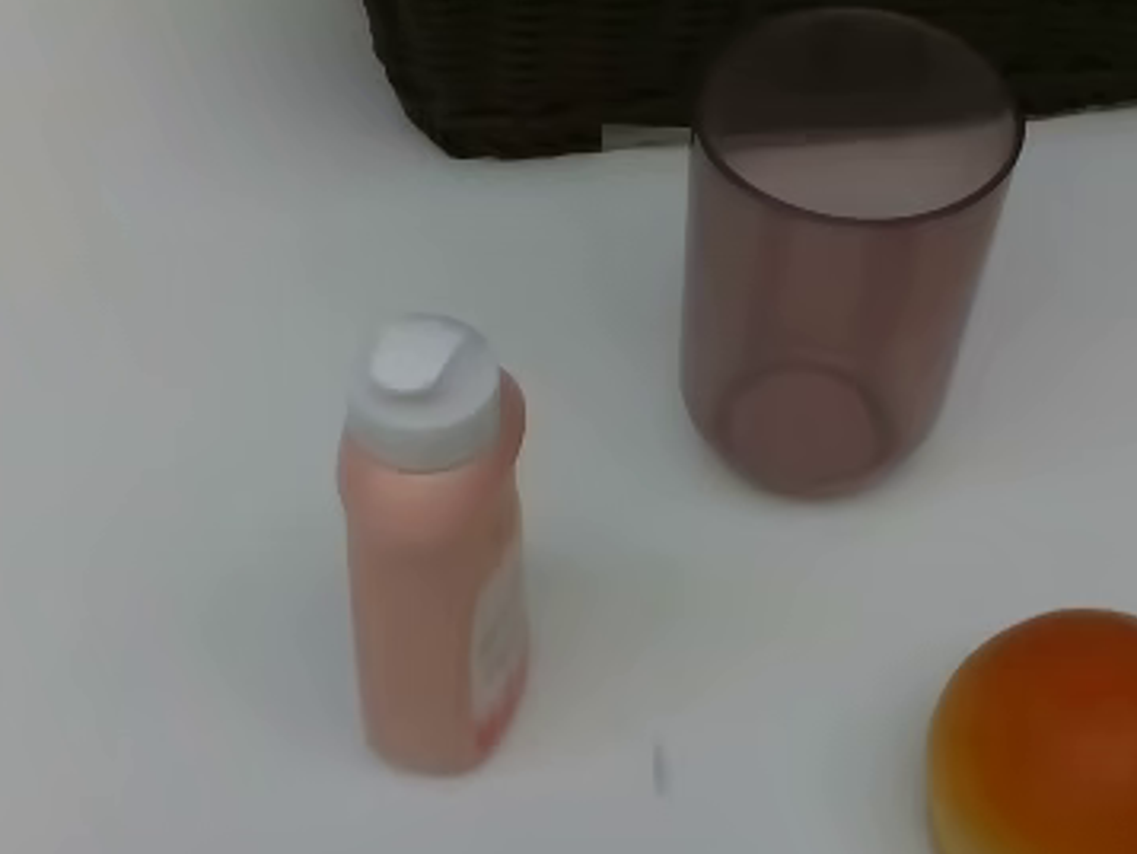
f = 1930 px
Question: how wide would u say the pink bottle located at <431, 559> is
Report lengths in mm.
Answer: Roughly 34 mm.

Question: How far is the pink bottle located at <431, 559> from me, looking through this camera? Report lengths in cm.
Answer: Close to 35.2 cm.

